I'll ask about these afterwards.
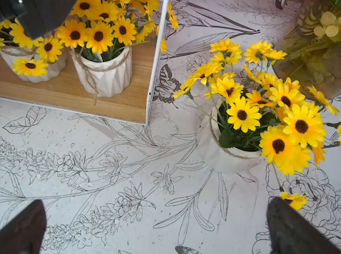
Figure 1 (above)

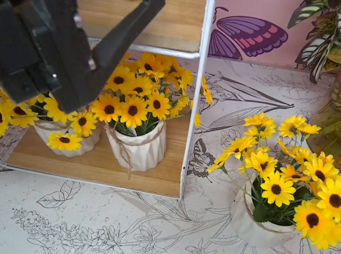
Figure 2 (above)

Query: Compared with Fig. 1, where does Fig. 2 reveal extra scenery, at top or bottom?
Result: top
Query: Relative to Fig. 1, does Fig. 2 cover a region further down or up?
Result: up
